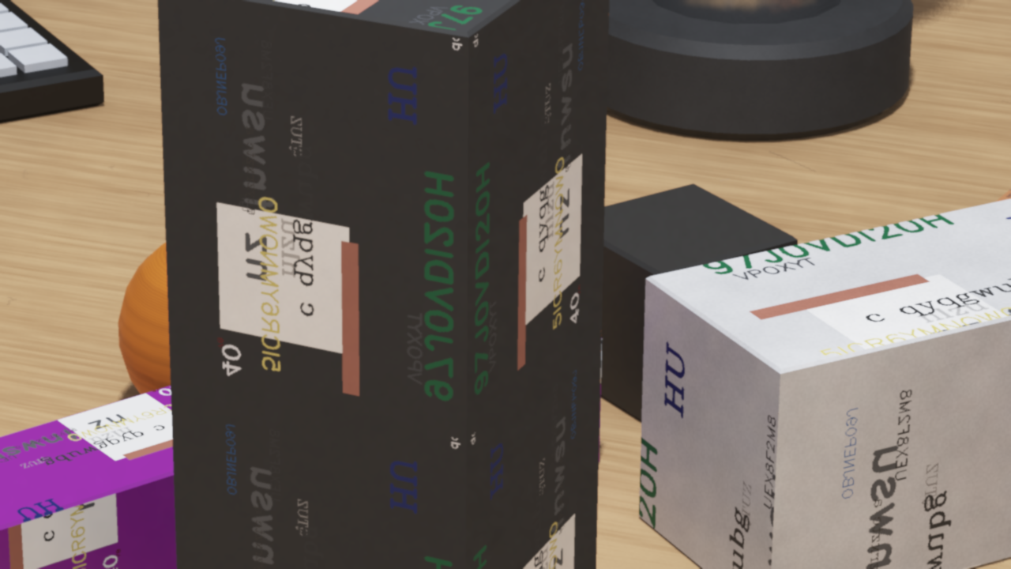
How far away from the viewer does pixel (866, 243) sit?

35.7 in

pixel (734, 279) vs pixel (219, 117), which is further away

pixel (734, 279)

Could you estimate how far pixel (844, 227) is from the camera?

43.3 in

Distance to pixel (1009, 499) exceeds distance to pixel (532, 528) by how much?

4.6 in

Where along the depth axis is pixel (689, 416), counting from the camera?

34.6 in

